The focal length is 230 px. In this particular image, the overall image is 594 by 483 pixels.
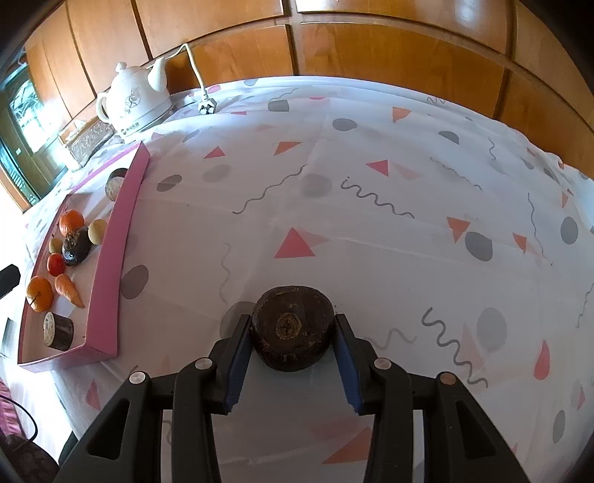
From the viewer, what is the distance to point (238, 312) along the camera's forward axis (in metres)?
0.131

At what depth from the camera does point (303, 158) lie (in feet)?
0.689

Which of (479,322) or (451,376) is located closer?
(451,376)

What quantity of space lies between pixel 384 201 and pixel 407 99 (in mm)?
245

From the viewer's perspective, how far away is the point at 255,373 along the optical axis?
0.110 meters

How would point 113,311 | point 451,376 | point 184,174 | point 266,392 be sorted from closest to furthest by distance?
point 451,376, point 266,392, point 113,311, point 184,174

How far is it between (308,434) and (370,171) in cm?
20.8

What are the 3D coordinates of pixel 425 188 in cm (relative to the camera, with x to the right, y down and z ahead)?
(12.1, -6.4, 17.5)

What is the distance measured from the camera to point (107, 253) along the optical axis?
0.135 m

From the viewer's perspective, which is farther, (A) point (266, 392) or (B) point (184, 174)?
(B) point (184, 174)

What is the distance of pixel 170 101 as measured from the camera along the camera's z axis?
0.369 m

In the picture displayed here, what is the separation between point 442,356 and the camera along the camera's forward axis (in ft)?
0.336

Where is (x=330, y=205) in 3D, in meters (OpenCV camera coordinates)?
(0.030, -0.042, 0.172)

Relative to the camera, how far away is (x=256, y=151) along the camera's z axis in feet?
0.736

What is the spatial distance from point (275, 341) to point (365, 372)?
0.044 m

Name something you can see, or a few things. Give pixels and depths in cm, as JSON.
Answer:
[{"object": "dark brown round fruit", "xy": [292, 327], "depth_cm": 10.2}, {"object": "pink tray", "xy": [124, 230], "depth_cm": 17.1}]

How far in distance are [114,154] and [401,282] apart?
0.541 meters

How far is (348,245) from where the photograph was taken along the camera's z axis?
0.151 metres
